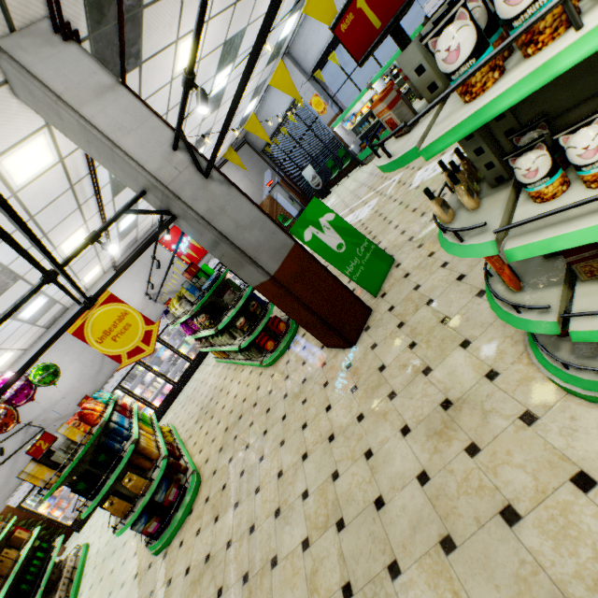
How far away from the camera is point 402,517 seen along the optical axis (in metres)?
2.26

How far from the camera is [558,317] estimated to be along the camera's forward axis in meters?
1.57

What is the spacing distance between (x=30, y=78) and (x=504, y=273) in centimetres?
451

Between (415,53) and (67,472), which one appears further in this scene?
(67,472)

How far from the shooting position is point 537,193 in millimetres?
1274

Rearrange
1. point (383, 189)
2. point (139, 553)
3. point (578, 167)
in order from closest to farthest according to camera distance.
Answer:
point (578, 167)
point (139, 553)
point (383, 189)

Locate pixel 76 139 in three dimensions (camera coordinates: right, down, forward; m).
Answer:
(-2.57, -1.84, 3.45)

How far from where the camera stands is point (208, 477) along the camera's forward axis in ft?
16.7

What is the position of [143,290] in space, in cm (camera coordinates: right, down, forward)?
(-639, -36, 1228)

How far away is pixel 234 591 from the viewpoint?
304 cm

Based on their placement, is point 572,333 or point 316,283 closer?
point 572,333

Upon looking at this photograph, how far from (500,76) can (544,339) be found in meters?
1.92

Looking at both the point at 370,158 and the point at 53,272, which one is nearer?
the point at 53,272

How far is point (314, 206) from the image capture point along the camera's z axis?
4734mm

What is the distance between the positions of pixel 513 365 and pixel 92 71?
4937 mm

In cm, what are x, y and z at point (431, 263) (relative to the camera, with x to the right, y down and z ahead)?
(182, -48, 412)

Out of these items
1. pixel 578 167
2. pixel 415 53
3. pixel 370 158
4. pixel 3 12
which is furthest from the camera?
pixel 370 158

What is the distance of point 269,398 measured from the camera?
17.3 ft

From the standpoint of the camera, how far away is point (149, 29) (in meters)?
4.40

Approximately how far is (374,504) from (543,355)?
68.9 inches

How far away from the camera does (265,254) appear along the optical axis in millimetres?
3812

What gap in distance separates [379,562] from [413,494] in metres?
0.52

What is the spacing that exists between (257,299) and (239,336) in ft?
2.96
